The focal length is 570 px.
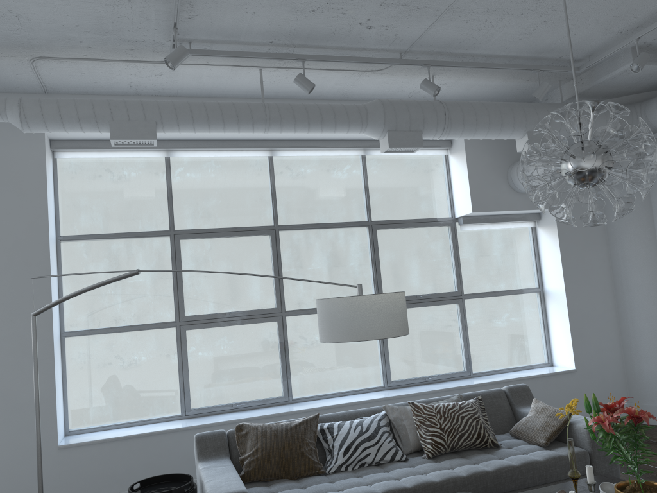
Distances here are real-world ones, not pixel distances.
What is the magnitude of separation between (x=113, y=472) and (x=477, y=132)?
3860 mm

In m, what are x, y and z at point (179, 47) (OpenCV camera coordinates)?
(-0.88, -1.18, 3.36)

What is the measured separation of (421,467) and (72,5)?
337 cm

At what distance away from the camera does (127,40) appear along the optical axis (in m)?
3.65

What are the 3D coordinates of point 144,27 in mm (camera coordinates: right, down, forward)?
(-1135, -1348, 3500)

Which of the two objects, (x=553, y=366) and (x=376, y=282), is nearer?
(x=376, y=282)

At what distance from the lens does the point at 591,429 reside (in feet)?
7.85

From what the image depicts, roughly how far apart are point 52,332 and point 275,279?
1.82 m

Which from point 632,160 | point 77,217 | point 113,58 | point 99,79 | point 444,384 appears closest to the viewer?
point 632,160

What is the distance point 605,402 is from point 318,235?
58.2ft

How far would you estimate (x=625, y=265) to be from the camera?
5643 millimetres

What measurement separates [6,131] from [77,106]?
909 millimetres

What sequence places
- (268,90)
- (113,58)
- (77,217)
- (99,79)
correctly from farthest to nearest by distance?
(77,217)
(268,90)
(99,79)
(113,58)

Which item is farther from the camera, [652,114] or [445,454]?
[652,114]

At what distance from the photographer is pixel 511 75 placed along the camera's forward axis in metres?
4.86

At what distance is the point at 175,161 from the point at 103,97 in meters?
16.2

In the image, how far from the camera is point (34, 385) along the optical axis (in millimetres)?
3196

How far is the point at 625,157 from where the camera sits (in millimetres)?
2580

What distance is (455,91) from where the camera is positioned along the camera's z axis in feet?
16.8

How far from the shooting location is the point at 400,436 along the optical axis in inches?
150

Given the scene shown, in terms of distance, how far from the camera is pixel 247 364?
66.6 feet

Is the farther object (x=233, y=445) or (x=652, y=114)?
(x=652, y=114)

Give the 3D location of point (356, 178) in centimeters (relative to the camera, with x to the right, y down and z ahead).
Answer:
(124, -303, 2521)
